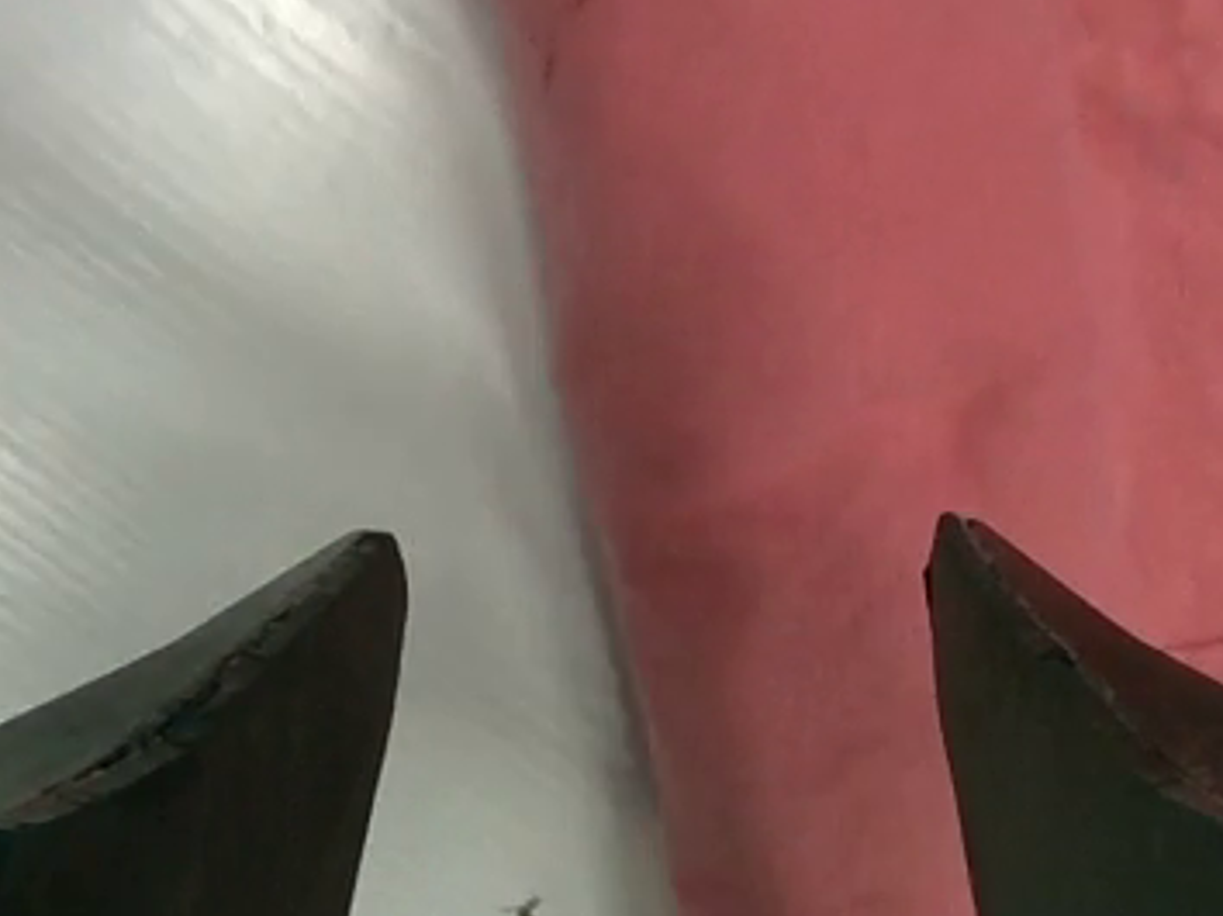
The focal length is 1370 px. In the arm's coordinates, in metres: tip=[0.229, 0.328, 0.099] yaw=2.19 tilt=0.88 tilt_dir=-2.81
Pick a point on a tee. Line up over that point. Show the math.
Tee: pixel (982, 236)
Going straight down, the gripper lands at: (535, 486)
Offset right in the image: about 0.058 m
Offset up in the image: about 0.038 m
Image right, in the arm's axes = (cos(yaw), sin(yaw)) = (cos(2.19), sin(2.19)) = (-0.580, 0.814)
Image up, in the arm's axes = (-sin(yaw), cos(yaw)) = (-0.814, -0.580)
Move = offset right * image right + offset up * image up = 0.058 * (-0.580, 0.814) + 0.038 * (-0.814, -0.580) = (-0.065, 0.025) m
Goal = tip + move = (0.229, 0.328) + (-0.065, 0.025) = (0.164, 0.353) m
Distance to move = sqrt((-0.065)^2 + 0.025^2) = 0.070 m
Already lined up (within 0.02 m)? 0.070 >= 0.02, so no
